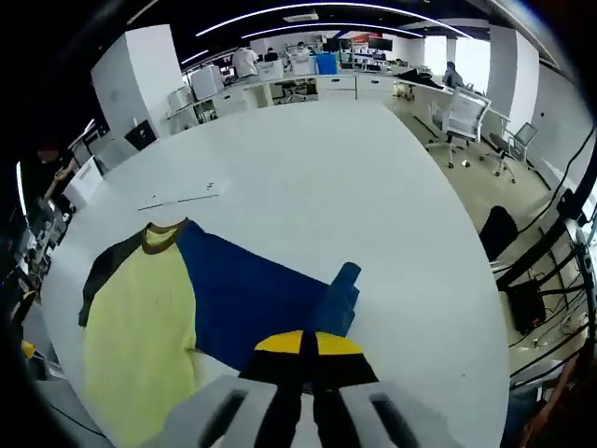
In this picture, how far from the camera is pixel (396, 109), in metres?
2.610
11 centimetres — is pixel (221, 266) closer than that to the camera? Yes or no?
No
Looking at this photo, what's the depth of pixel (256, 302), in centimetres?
21.0
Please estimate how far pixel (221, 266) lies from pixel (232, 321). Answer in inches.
3.1
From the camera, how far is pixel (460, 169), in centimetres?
154.7
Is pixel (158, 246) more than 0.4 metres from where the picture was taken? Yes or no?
No
